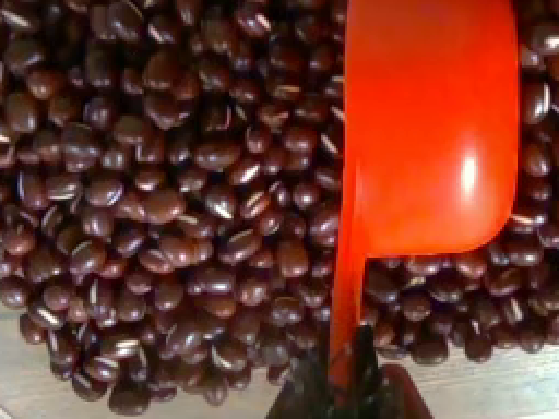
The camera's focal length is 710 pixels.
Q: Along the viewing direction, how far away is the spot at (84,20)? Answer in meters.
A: 0.128 meters from the camera.
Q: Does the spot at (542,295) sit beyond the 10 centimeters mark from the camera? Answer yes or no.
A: yes
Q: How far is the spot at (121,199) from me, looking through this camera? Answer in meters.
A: Close to 0.138 meters.
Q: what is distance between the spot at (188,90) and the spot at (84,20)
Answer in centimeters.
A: The distance is about 2.2 centimeters.
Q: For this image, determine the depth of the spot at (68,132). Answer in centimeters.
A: That's 13.3 centimeters.
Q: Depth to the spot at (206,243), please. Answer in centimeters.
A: Roughly 14.1 centimeters.
